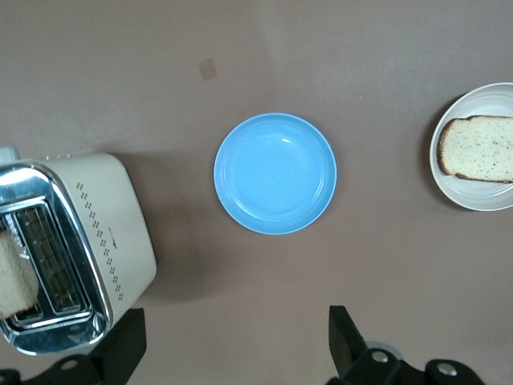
To approach the toaster located at column 88, row 233, should a gripper at the image's centre head right or left in the picture?
left
Where would you grab the toaster located at column 88, row 233, its left or right side, to pull it in toward the middle of the image?
right
